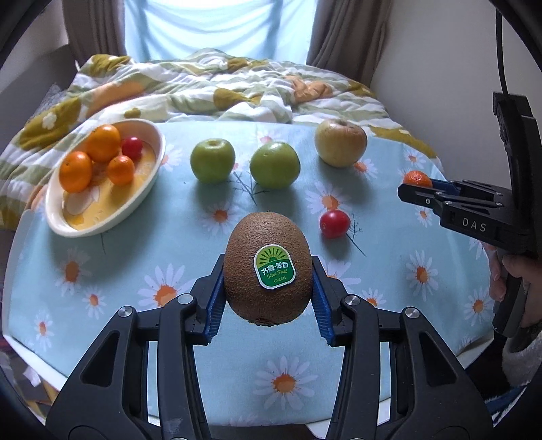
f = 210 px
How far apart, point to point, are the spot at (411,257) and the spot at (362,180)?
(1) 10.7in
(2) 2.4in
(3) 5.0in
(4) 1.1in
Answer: (3) 5.0in
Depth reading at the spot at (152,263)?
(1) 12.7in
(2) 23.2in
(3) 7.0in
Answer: (3) 7.0in
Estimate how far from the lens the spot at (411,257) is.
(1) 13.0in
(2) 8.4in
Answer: (2) 8.4in
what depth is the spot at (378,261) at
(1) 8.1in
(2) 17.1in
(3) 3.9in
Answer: (1) 8.1in
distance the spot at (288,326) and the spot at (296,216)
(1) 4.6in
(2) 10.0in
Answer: (1) 4.6in
